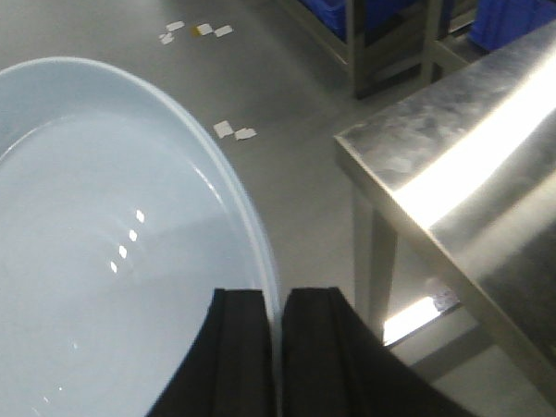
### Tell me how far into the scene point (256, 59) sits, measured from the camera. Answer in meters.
1.739m.

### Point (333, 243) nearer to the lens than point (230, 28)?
Yep.

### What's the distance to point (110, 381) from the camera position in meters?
0.162m.

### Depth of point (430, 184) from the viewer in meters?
0.371m.

